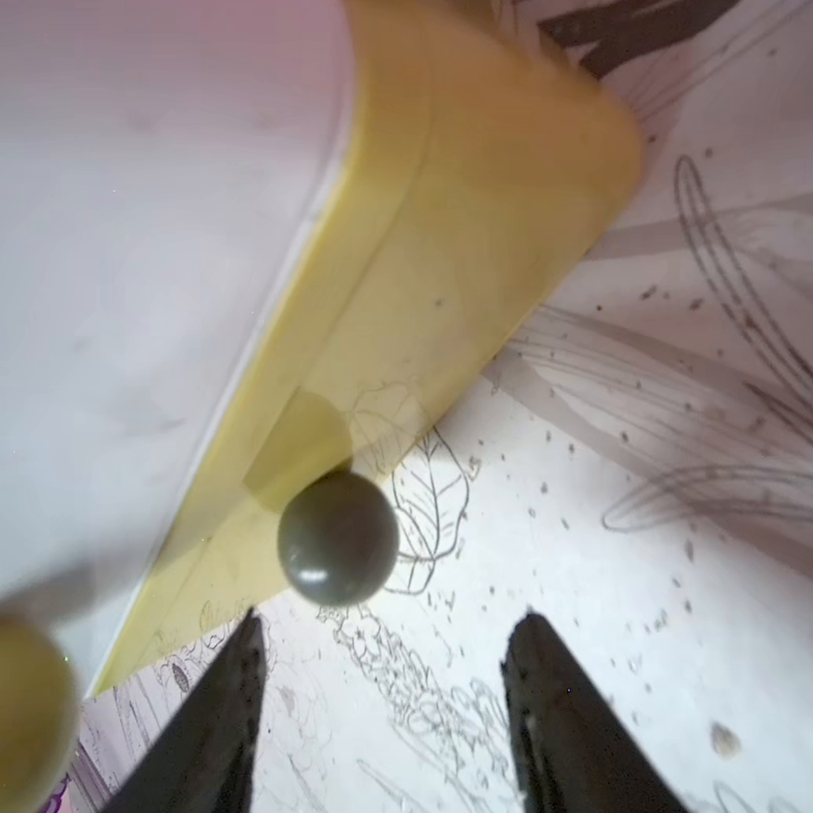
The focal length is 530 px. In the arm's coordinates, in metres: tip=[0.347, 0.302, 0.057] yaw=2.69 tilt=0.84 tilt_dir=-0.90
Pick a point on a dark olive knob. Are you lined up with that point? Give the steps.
Dark olive knob: at (339, 537)
Going straight down, the gripper lands at: (535, 551)
Offset right in the picture ≈ -0.024 m
Offset up in the picture ≈ 0.008 m
Picture right, in the arm's axes = (cos(yaw), sin(yaw)) = (cos(2.69), sin(2.69)) = (-0.900, 0.436)
Picture up, in the arm's axes = (-sin(yaw), cos(yaw)) = (-0.436, -0.900)
Move = offset right · picture right + offset up · picture up = -0.024 · (-0.900, 0.436) + 0.008 · (-0.436, -0.900) = (0.018, -0.018) m
Target = tip + move = (0.347, 0.302) + (0.018, -0.018) = (0.365, 0.284) m
Length of the move = √(0.018² + (-0.018)²) = 0.025 m
Lined up (within 0.02 m)? 0.025 ≥ 0.02, so no
